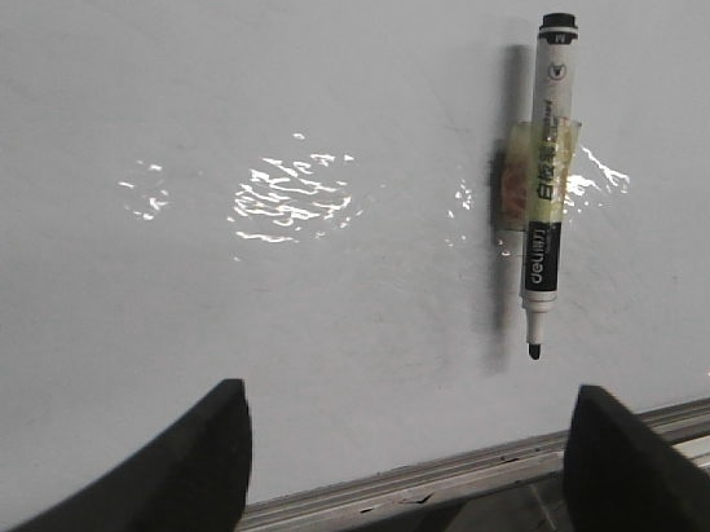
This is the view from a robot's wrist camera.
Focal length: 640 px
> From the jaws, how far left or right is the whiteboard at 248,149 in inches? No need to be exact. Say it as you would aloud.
two inches to the left
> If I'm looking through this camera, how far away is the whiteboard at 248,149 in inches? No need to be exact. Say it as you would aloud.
eight inches
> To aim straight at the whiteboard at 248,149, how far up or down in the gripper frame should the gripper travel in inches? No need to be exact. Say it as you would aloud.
one inch up
